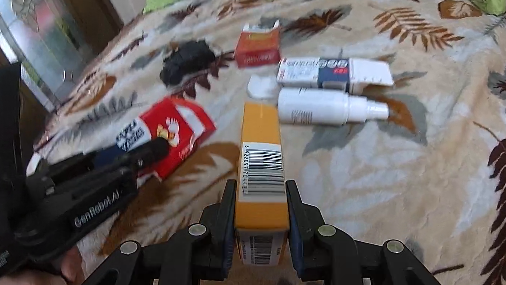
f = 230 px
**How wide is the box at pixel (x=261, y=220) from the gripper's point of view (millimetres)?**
The box at pixel (x=261, y=220) is roughly 23 mm across.

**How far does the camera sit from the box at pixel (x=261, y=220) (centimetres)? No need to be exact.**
The box at pixel (x=261, y=220) lies at roughly 9 cm from the camera.

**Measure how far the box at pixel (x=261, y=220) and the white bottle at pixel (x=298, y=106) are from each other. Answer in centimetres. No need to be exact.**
The straight-line distance between the box at pixel (x=261, y=220) and the white bottle at pixel (x=298, y=106) is 12 cm.

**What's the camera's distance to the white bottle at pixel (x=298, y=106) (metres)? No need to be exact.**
The camera sees the white bottle at pixel (x=298, y=106) at a depth of 0.19 m.

